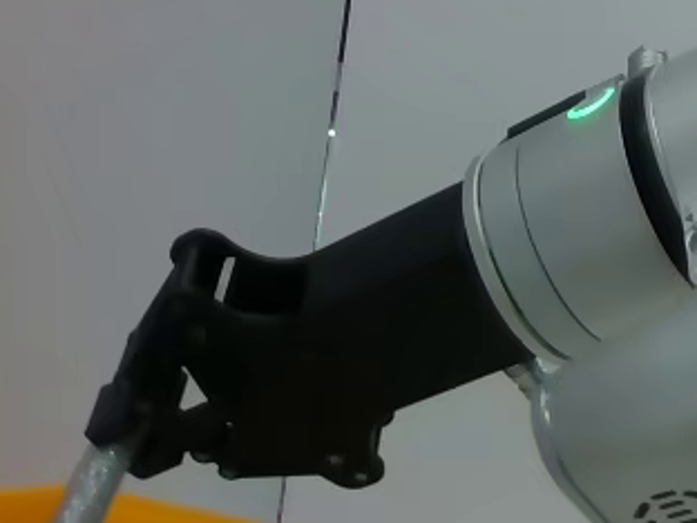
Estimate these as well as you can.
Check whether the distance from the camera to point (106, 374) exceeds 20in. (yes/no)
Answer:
Yes.
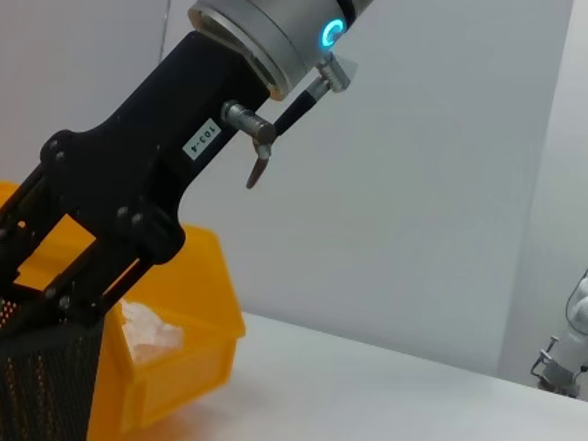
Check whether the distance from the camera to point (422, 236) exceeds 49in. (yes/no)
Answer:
No.
